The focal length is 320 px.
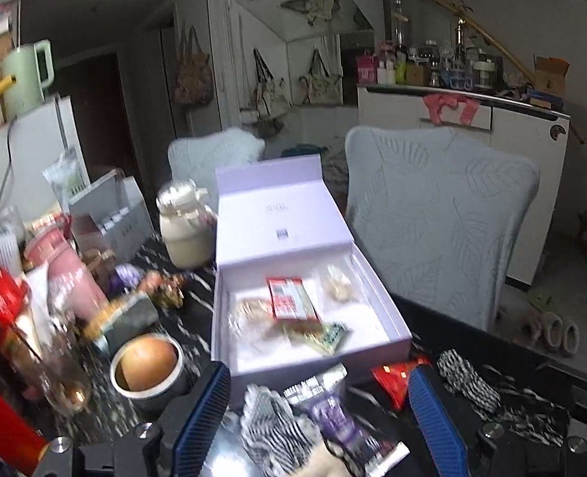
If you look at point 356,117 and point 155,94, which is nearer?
point 356,117

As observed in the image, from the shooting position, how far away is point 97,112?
3003mm

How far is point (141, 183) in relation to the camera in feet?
11.81

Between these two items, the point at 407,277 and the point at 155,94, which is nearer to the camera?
the point at 407,277

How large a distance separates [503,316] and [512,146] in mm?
841

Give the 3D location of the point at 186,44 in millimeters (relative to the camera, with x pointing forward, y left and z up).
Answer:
(2023, 835, 1527)

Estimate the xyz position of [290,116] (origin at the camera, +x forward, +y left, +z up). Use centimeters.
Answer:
(234.1, 3.7, 95.3)

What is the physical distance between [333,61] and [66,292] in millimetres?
2734

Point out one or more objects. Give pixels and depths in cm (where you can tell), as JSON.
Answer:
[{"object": "open lavender box", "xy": [390, 331]}, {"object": "purple packet", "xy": [344, 424], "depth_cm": 24.1}, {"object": "covered chair", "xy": [437, 223], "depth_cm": 62.6}, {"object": "red packet", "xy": [394, 377], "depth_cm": 30.3}, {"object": "cream jar", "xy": [184, 227], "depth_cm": 54.9}]

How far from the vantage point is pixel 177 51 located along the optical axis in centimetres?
211.1

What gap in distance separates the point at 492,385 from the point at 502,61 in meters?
1.82

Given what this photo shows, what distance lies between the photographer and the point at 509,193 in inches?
20.21

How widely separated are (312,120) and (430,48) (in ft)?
3.69

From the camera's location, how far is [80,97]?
278.5 centimetres

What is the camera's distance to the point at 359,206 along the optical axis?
741 millimetres

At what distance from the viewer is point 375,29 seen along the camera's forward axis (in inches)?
65.08

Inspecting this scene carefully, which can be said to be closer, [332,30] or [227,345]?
[227,345]

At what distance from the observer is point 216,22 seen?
1679 mm
